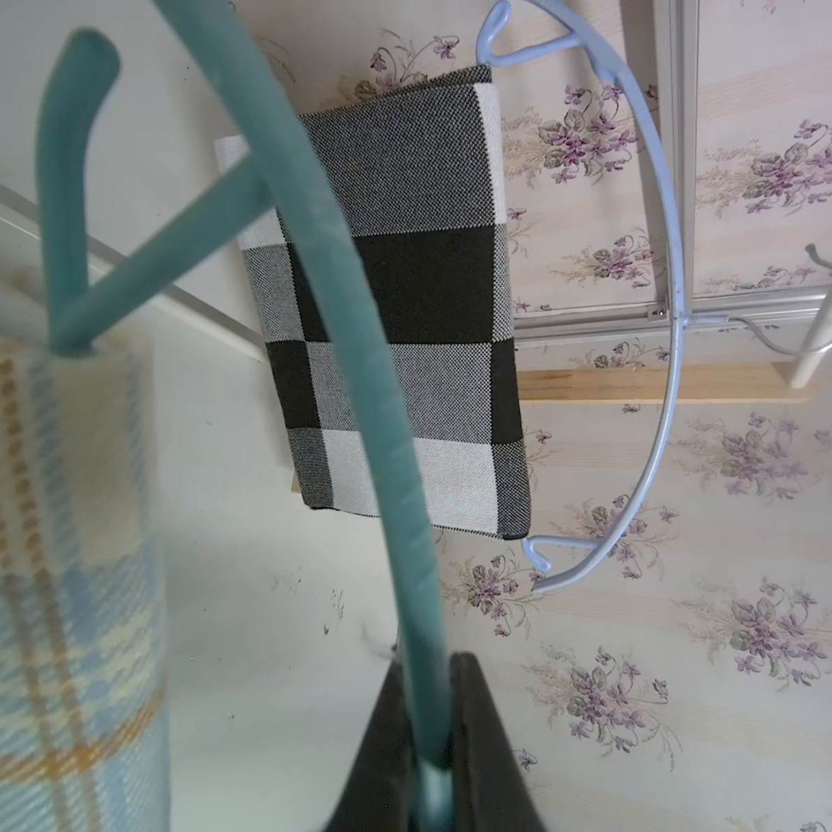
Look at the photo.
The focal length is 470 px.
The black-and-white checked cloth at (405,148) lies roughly 28 cm from the fingertips.
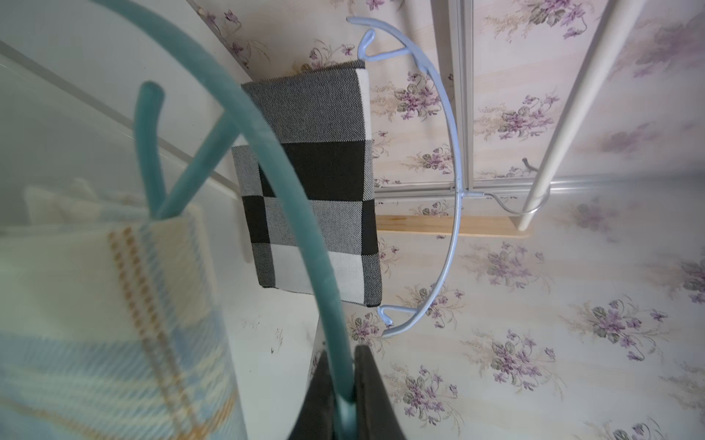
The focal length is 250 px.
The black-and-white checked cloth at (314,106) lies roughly 28 cm from the fingertips.
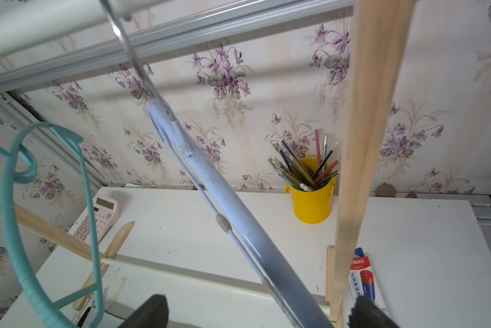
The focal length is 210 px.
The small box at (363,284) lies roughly 37 cm from the fingertips.
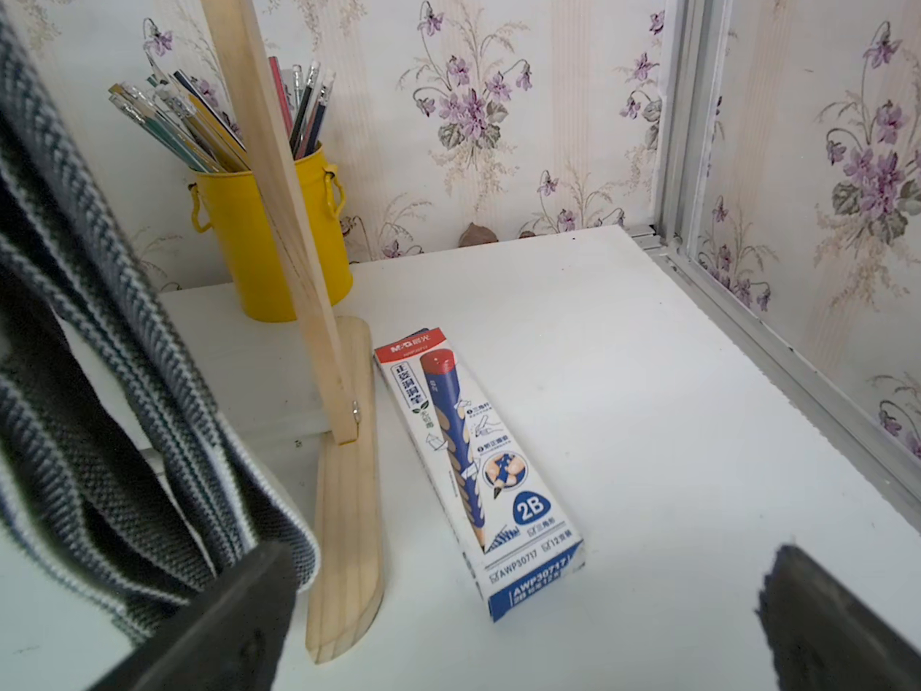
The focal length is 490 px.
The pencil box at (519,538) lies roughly 14 cm from the fingertips.
